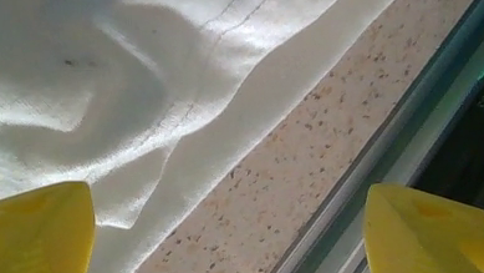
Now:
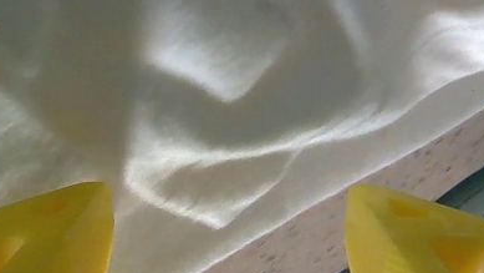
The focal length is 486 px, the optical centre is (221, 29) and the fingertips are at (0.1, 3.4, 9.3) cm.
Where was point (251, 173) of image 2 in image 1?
[132, 177]
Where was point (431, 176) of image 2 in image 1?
[336, 141]
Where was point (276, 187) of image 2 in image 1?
[162, 183]
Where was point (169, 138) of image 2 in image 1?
[38, 169]
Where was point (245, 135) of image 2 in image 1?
[95, 150]
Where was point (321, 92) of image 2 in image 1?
[138, 105]
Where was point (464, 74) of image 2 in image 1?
[260, 57]
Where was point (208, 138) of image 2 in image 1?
[64, 162]
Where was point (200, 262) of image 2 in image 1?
[128, 262]
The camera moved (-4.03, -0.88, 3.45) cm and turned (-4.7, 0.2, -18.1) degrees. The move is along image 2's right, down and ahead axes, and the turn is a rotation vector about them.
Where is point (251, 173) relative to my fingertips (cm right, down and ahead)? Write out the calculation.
Match in image 1: (132, 177)
Lens distortion: small
Corrected for the turn = (132, 177) rotated by (4.7, -0.2, 18.1) degrees = (97, 101)
Shift in x = 97 - 251 = -154 px
Pixels from centre = 97 - 221 = -124 px
Depth = (focal length * move right - pixels from centre * move ahead) / shift = (486 * (-4.03) - (-124) * 3.45) / (-154) = (-1958.58 - (-427.8)) / (-154) = -1530.78 / (-154) = 9.9 cm
Right of the camera = (x - centre x) * depth / focal length = (251 - 221) * 9.9 / 486 = 0.6 cm
Down from the camera = (y - centre y) * depth / focal length = (173 - 29) * 9.9 / 486 = 2.9 cm
From the fingertips = (right, down, depth) - fingertips = (0.6, 2.9, 9.9) - (0.1, 3.4, 9.3) = (0.5, -0.5, 0.6) cm
Between the fingers? maybe
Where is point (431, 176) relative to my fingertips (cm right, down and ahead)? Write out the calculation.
Match in image 1: (336, 141)
Lens distortion: small
Corrected for the turn = (336, 141) rotated by (4.7, -0.2, 18.1) degrees = (299, 129)
Shift in x = 299 - 431 = -132 px
Pixels from centre = 299 - 221 = 78 px
Depth = (focal length * move right - pixels from centre * move ahead) / shift = (486 * (-4.03) - 78 * 3.45) / (-132) = (-1958.58 - 269.1) / (-132) = -2227.68 / (-132) = 16.9 cm
Right of the camera = (x - centre x) * depth / focal length = (431 - 221) * 16.9 / 486 = 7.3 cm
Down from the camera = (y - centre y) * depth / focal length = (176 - 29) * 16.9 / 486 = 5.1 cm
From the fingertips = (right, down, depth) - fingertips = (7.3, 5.1, 16.9) - (0.1, 3.4, 9.3) = (7.2, 1.7, 7.6) cm
Between the fingers? no
